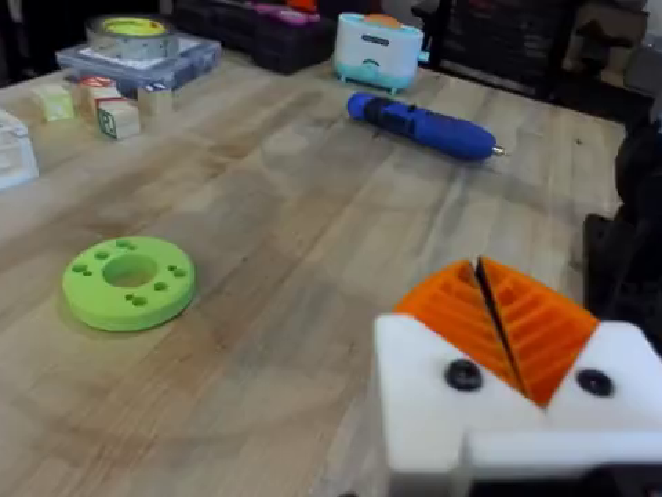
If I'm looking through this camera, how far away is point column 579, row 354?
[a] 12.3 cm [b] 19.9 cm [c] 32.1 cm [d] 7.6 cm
a
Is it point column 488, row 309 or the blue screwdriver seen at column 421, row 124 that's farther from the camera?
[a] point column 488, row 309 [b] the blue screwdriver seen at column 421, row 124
b
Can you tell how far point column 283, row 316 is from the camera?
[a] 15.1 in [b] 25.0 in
a
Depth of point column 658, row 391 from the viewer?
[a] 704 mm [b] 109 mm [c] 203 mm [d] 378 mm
b
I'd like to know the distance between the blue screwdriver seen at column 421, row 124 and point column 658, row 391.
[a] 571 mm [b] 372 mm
a
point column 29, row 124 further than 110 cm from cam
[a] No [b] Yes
a
